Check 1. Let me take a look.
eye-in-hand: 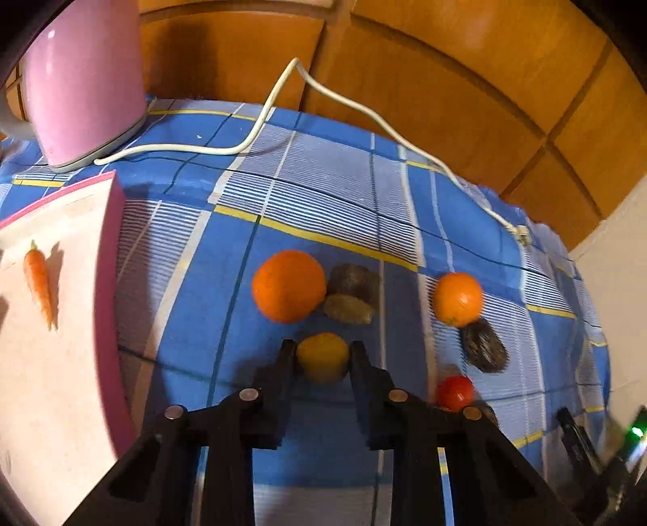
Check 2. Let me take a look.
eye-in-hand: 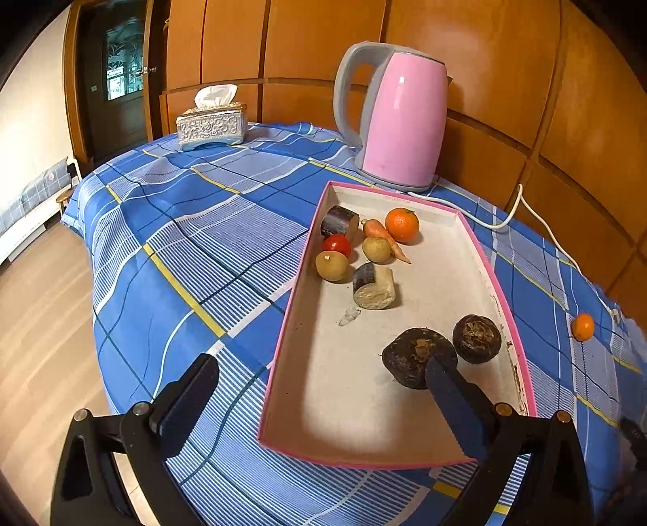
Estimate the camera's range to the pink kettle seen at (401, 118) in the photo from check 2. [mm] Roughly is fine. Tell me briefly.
Looks like 295 mm.
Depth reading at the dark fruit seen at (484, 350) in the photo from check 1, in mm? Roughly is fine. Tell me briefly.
Somewhere near 144 mm.
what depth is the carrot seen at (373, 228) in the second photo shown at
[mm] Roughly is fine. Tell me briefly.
Its depth is about 250 mm.
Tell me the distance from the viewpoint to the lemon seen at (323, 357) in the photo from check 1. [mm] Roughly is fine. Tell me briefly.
108 mm or so.
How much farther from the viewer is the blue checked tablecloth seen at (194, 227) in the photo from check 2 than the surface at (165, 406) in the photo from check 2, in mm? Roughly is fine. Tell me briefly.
About 196 mm.
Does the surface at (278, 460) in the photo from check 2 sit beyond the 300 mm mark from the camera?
no
